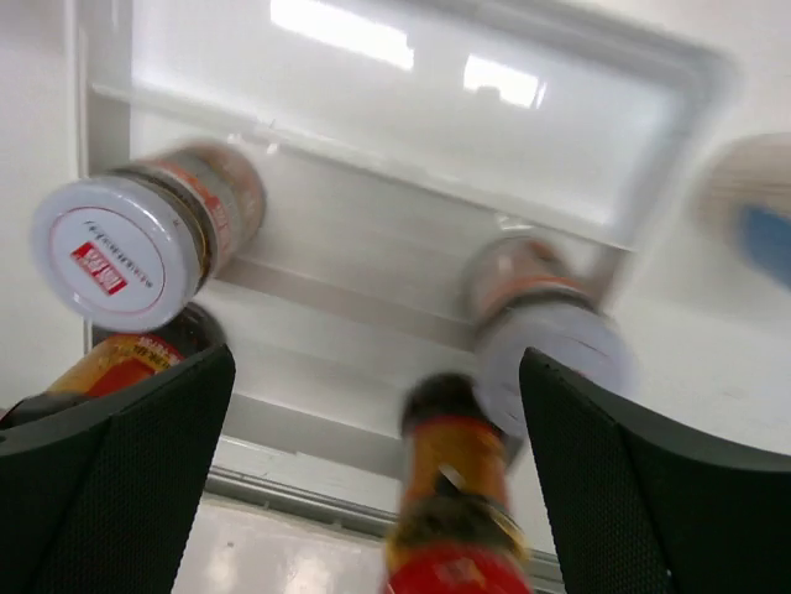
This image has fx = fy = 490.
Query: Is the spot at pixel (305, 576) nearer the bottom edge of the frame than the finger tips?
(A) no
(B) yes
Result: (B) yes
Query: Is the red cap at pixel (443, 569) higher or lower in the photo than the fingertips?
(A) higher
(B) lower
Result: (B) lower
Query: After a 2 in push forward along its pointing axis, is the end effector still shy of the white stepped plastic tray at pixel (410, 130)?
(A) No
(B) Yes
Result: (B) Yes
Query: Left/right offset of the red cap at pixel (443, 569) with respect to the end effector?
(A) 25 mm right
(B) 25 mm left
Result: (A) 25 mm right
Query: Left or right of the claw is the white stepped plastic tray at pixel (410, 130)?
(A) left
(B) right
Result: (B) right
